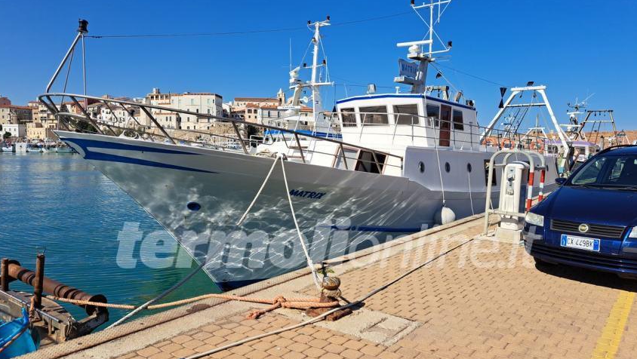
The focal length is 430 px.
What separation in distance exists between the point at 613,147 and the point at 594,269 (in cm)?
363

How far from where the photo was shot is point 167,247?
15.8m

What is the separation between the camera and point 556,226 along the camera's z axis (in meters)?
5.94

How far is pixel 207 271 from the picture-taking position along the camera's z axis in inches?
349

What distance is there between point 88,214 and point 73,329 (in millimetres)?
17734

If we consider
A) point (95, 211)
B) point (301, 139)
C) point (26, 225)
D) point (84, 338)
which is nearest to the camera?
point (84, 338)

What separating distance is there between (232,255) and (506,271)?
5.03 m

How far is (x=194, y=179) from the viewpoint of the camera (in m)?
7.47

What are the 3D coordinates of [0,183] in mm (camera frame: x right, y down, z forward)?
(-25183, 328, 34268)

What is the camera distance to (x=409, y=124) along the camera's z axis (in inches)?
483

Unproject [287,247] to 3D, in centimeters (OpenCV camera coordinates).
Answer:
(-65, 142, 904)

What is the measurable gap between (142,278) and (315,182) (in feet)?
21.8

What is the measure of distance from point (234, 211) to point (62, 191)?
2771 centimetres

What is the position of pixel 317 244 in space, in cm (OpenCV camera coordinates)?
(-2, 140, 927)

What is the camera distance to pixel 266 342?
13.8 feet

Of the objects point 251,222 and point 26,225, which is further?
point 26,225

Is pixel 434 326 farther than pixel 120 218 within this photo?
No

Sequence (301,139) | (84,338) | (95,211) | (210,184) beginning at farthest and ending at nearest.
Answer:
(95,211), (301,139), (210,184), (84,338)

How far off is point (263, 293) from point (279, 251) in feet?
11.1

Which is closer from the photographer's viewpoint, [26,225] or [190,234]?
[190,234]

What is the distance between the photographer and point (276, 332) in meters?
4.38

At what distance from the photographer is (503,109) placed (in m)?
20.0

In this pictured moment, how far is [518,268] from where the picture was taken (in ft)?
22.4
